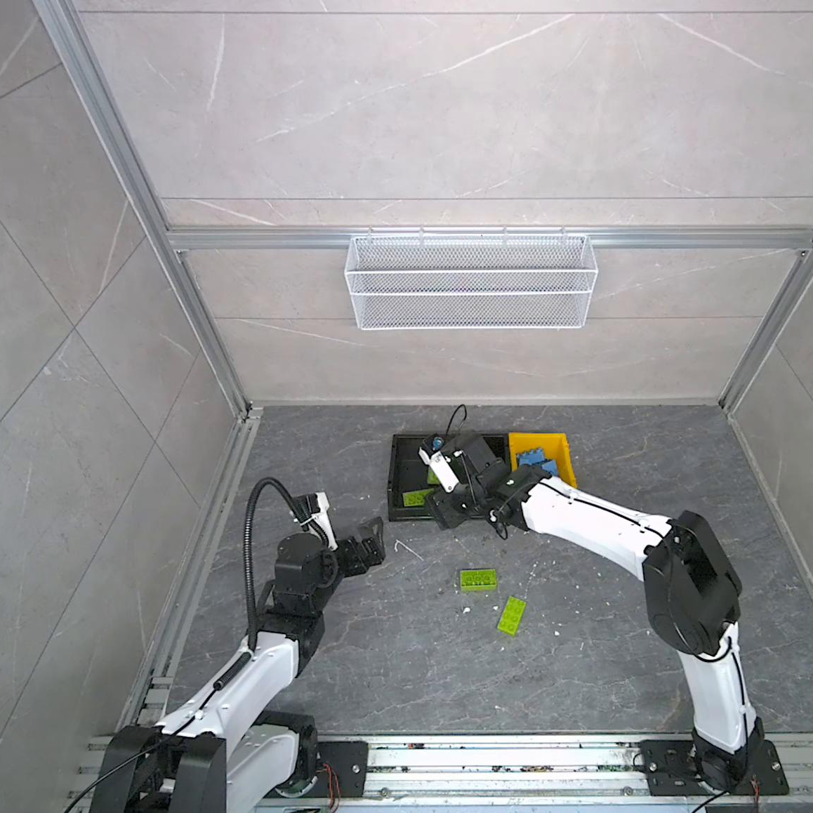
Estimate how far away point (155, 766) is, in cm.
44.6
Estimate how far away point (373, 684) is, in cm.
83.1
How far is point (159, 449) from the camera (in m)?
0.947
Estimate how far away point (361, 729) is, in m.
0.788
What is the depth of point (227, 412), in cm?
122.9
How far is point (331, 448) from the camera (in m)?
1.149
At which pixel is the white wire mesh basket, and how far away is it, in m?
(403, 293), 1.013 m
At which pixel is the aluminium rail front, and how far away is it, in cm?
(506, 789), 74.0 cm
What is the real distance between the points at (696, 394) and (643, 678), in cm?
72.1
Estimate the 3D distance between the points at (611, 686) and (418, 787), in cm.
33.5
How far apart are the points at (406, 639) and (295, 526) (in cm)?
32.5
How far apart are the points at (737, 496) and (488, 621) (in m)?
0.597
